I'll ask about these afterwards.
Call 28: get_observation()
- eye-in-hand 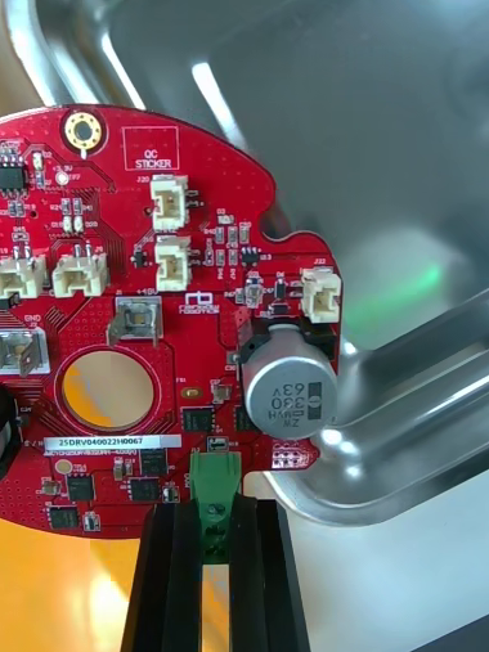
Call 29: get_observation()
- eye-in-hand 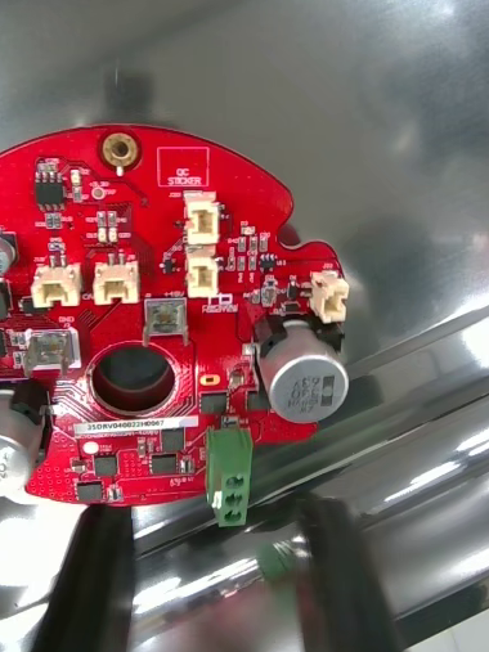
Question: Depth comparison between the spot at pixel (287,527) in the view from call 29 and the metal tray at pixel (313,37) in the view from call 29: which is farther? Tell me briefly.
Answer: The spot at pixel (287,527) in the view from call 29 lies farther out.

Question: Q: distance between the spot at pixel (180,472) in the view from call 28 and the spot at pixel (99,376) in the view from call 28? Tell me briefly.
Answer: It comes to 113 millimeters.

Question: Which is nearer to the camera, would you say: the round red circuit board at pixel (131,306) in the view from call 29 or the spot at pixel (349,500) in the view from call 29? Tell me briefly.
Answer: The round red circuit board at pixel (131,306) in the view from call 29 is closer.

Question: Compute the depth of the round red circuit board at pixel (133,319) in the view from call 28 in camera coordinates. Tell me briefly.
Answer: Maybe 105 millimeters.

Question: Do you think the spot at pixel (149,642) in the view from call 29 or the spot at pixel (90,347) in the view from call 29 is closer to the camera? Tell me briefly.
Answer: The spot at pixel (90,347) in the view from call 29, it seems.

